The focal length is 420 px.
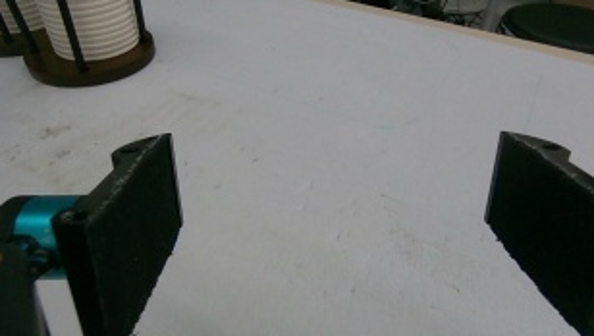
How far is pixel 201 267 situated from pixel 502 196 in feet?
0.489

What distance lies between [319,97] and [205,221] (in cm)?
14.9

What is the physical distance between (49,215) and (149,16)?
1.426 ft

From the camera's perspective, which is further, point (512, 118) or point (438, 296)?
point (512, 118)

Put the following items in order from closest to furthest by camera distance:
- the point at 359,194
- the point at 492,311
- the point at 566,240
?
1. the point at 566,240
2. the point at 492,311
3. the point at 359,194

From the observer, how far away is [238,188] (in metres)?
0.252

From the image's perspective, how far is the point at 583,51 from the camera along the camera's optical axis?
94.3 centimetres

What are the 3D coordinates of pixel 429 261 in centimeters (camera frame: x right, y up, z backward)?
(6.8, -4.8, -21.2)

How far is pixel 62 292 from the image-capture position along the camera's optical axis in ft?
0.645

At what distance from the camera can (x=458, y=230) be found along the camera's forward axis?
0.748ft

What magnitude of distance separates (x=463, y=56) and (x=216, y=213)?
11.19 inches

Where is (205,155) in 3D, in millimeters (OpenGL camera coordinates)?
(-60, 8, -276)

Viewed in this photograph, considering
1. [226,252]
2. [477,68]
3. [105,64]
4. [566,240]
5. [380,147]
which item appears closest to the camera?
[566,240]

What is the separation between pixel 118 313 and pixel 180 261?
0.137 m

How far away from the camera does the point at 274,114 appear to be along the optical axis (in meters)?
0.313

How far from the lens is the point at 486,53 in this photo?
1.308 feet

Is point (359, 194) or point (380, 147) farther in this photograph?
point (380, 147)

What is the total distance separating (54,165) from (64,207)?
220 mm

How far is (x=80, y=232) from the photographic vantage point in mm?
68

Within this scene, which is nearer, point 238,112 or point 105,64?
point 238,112

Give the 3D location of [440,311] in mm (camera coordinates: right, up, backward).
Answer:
(66, -66, -190)

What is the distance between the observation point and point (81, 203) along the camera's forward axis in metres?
0.076

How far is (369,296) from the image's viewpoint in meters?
0.197
